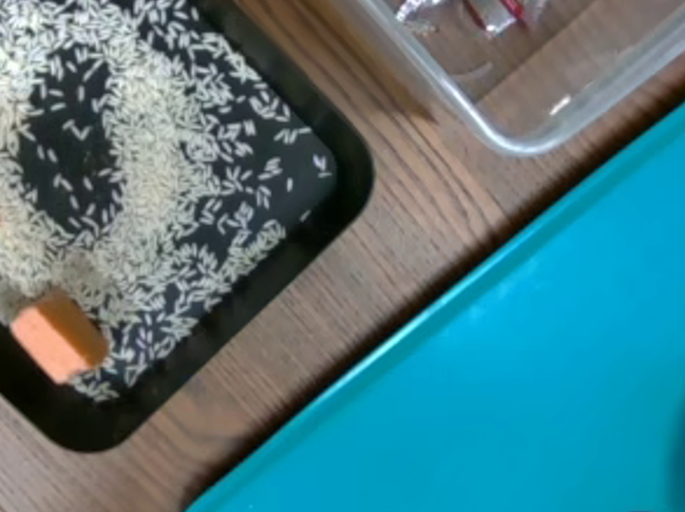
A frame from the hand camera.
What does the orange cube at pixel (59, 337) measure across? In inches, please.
About 1.4 inches.
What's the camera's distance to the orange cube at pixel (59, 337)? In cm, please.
About 32.3 centimeters.
